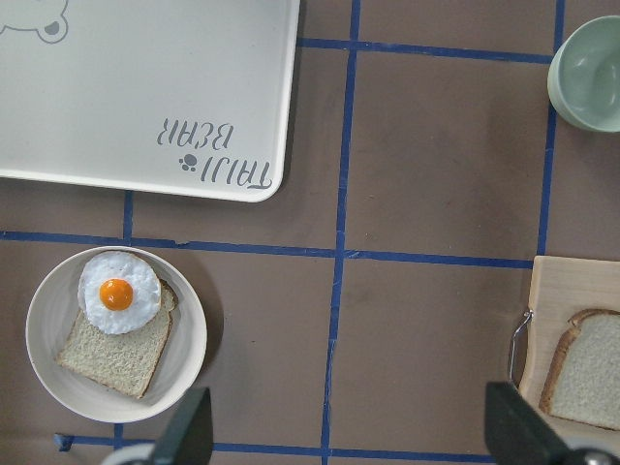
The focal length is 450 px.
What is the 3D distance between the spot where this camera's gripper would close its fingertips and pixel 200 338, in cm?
37.1

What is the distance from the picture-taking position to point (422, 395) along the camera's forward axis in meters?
0.532

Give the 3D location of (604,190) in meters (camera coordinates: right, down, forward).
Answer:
(0.340, -0.049, 0.521)

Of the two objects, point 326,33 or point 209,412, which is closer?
point 209,412

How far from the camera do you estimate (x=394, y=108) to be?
1.678ft

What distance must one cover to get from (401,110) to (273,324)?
285mm

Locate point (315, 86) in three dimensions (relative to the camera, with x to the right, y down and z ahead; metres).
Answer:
(0.004, -0.165, 0.508)

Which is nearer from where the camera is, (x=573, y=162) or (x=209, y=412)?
(x=209, y=412)

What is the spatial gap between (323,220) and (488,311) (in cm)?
22.2

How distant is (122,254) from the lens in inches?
19.30

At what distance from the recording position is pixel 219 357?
1.718 ft

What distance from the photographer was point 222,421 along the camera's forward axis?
1.734 ft

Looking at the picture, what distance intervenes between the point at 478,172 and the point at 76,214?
461 millimetres

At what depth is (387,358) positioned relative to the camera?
0.528m

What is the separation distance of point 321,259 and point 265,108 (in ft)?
0.595

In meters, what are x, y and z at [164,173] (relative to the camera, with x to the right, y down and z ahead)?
(-0.167, -0.066, 0.509)

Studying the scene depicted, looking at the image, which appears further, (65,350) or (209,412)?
(65,350)

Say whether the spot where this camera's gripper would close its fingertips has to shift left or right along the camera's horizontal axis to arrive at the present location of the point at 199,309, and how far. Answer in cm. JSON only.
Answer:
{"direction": "left", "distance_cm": 13.5}

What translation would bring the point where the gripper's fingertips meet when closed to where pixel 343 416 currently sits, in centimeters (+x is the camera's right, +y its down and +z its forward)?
(2.5, 15.9, 37.1)

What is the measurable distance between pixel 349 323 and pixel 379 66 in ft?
0.969

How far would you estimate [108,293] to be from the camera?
18.91 inches

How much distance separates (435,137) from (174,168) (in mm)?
298

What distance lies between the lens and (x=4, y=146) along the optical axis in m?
0.504

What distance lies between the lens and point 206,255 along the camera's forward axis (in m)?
0.517

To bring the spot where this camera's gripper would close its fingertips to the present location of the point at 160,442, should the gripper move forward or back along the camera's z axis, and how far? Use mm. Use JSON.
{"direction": "back", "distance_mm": 47}
